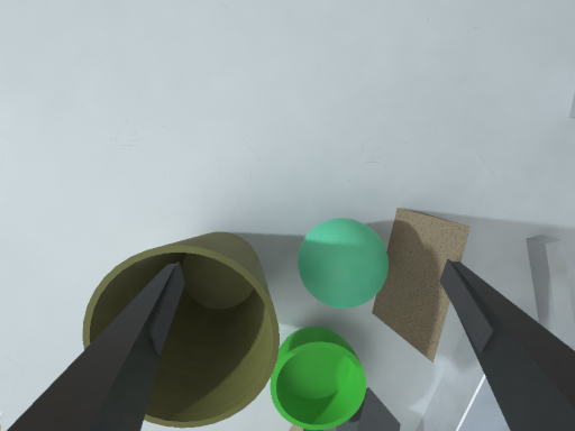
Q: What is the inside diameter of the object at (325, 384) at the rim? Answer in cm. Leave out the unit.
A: 5.7
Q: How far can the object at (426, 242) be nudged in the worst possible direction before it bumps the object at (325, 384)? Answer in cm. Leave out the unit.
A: 2.8
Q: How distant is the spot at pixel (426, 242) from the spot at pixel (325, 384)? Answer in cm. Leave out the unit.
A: 13.0
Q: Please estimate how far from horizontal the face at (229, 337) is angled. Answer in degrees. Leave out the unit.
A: 82
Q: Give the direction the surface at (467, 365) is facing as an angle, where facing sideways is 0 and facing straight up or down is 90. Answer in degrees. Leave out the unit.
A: 0
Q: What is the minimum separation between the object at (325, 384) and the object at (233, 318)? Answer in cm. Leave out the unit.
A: 3.2
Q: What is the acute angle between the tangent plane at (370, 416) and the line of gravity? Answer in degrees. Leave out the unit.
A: 36
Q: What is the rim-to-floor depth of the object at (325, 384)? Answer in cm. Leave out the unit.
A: 2.2
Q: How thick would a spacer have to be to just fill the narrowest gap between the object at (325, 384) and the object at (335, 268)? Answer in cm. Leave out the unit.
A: 2.6
